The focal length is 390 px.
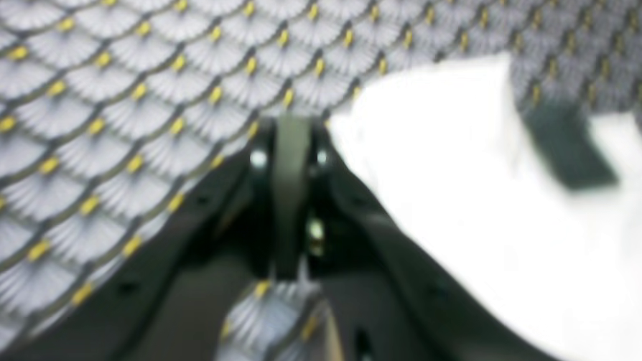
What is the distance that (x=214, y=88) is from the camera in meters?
0.198

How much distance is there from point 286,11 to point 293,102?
0.060 m

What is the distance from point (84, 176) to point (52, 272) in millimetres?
43

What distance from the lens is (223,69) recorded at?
20.3 centimetres

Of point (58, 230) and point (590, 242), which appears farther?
point (590, 242)

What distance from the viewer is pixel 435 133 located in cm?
22.7

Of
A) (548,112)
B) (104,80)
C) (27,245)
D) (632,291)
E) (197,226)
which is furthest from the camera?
(548,112)

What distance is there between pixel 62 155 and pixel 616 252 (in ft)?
0.948

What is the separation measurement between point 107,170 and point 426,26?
0.200 metres

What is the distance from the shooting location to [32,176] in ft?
0.540

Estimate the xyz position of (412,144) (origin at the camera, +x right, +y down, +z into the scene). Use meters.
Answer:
(0.050, -0.020, 0.222)

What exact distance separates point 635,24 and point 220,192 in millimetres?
330

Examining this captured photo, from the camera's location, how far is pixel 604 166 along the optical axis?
0.806ft

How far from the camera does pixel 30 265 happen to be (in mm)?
155

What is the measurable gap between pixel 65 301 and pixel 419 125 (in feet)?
0.639

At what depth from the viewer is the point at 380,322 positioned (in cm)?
7.2

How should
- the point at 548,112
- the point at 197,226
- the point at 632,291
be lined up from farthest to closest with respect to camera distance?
the point at 548,112 → the point at 632,291 → the point at 197,226

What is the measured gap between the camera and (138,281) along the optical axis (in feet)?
0.206

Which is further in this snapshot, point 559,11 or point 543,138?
point 559,11

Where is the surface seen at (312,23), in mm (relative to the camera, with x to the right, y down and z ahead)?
(-5, -92, 225)

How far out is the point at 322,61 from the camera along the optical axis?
0.219 m

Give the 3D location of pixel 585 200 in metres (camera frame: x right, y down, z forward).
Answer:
(0.147, 0.011, 0.234)
